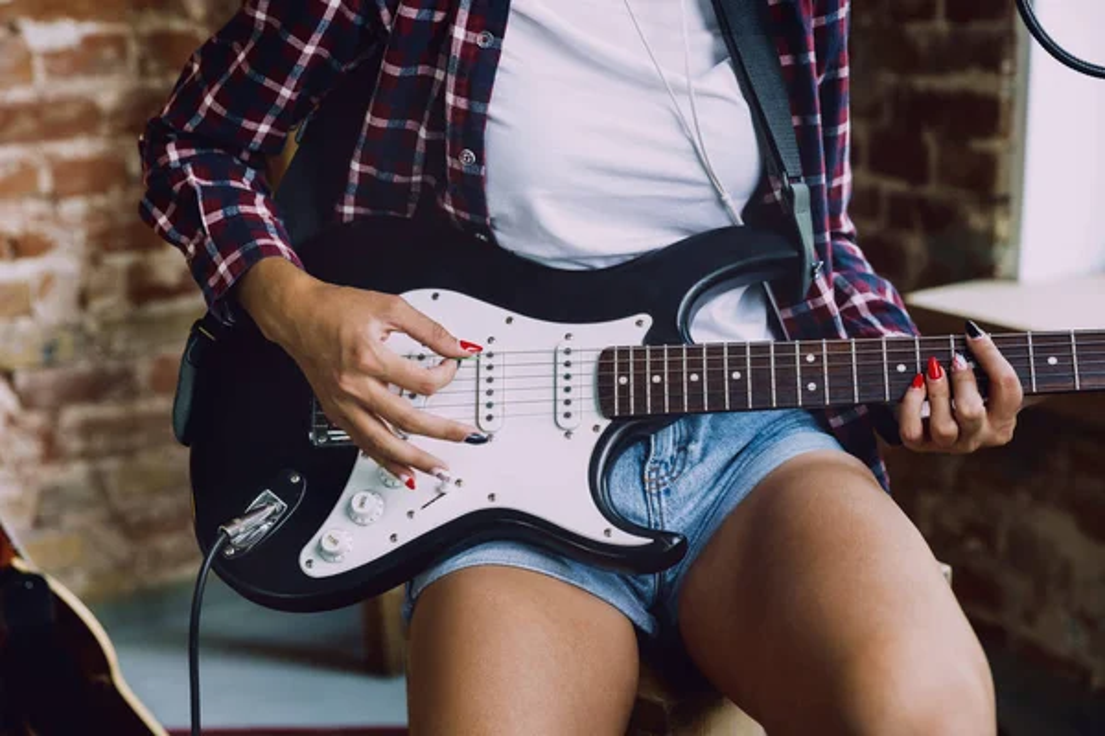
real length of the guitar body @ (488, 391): 0.45 m.
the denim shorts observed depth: 1.42 m.
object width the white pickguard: 0.23 m.
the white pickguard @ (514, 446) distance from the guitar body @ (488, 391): 0.05 m.
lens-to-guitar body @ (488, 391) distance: 1.43 m.
